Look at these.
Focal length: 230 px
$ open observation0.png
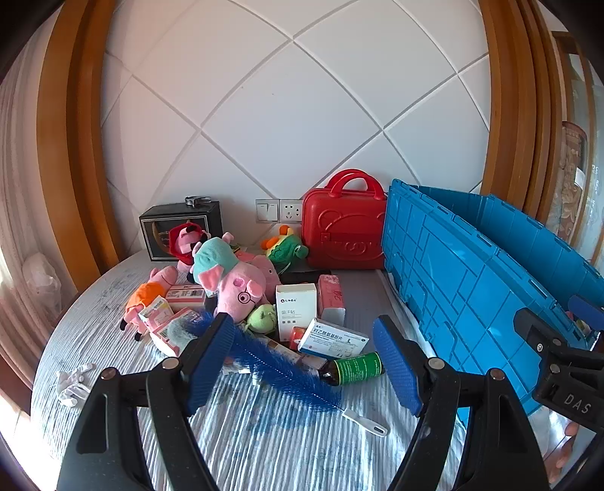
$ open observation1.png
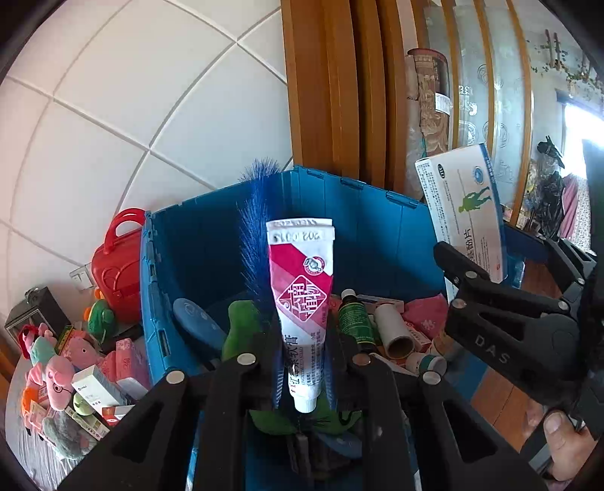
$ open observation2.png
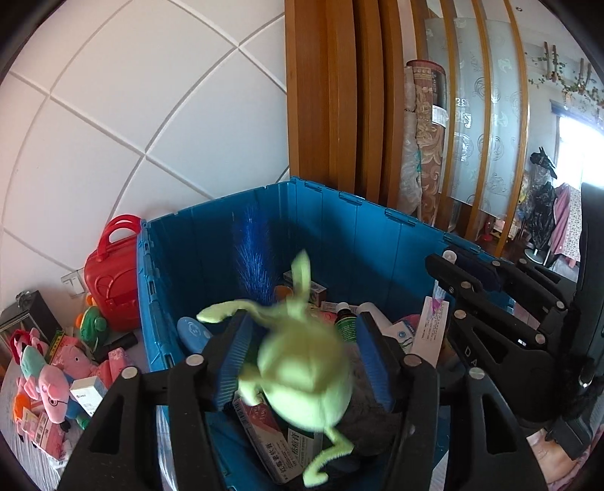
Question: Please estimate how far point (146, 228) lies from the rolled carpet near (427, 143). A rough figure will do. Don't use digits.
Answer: one hundred ten centimetres

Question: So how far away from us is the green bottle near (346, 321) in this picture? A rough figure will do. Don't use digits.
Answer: thirty-eight centimetres

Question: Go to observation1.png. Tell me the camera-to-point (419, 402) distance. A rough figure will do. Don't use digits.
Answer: six centimetres

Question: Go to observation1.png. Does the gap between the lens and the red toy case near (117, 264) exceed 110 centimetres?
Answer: no

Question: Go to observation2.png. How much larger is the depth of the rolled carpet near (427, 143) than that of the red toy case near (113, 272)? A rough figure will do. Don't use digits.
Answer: forty-five centimetres

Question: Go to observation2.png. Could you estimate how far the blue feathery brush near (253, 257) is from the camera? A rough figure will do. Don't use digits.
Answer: twenty-eight centimetres

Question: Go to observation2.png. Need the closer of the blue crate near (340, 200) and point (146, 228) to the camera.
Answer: point (146, 228)

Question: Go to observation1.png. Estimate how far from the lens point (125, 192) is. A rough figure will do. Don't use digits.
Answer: fifty-two centimetres

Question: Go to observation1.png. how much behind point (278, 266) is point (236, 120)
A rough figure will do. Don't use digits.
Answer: fifty-five centimetres

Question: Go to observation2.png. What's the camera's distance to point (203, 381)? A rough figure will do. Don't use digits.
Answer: seven centimetres

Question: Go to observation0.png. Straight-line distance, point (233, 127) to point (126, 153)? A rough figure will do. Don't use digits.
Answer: thirty-eight centimetres

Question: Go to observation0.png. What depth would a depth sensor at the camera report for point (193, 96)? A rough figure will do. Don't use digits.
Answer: fifty-four centimetres

